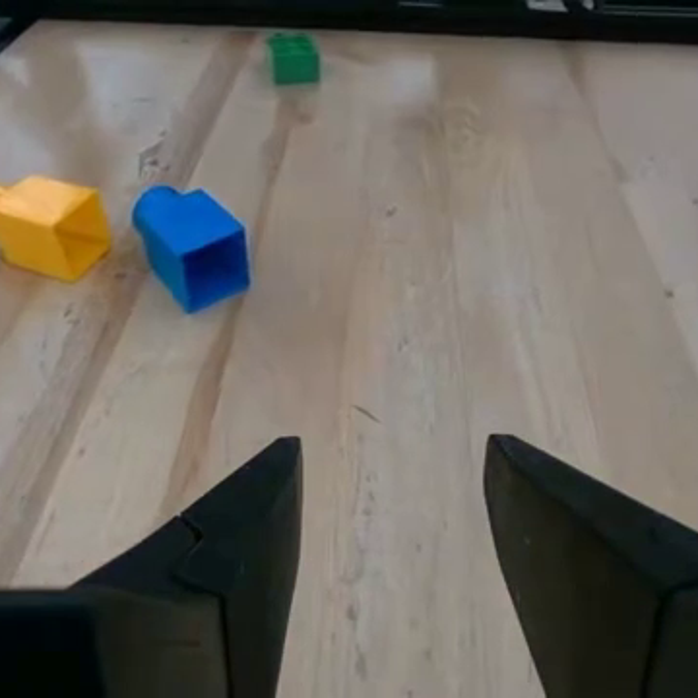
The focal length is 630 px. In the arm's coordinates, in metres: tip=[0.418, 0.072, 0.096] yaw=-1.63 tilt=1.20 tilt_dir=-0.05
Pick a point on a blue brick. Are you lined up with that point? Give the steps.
Blue brick: pixel (190, 245)
Going straight down, the gripper lands at: (375, 670)
Gap right in the image ≈ -0.067 m
Gap up in the image ≈ 0.146 m
Image right, in the arm's axes = (cos(yaw), sin(yaw)) = (cos(-1.63), sin(-1.63)) = (-0.059, -0.998)
Image up, in the arm's axes = (-sin(yaw), cos(yaw)) = (0.998, -0.059)
Move = gap right * image right + gap up * image up = -0.067 * (-0.059, -0.998) + 0.146 * (0.998, -0.059) = (0.150, 0.058) m
New position = tip + move = (0.418, 0.072) + (0.150, 0.058) = (0.568, 0.130) m
Length of the move = sqrt(0.150^2 + 0.058^2) = 0.161 m
Lined up (within 0.02 m)? 0.161 >= 0.02, so no
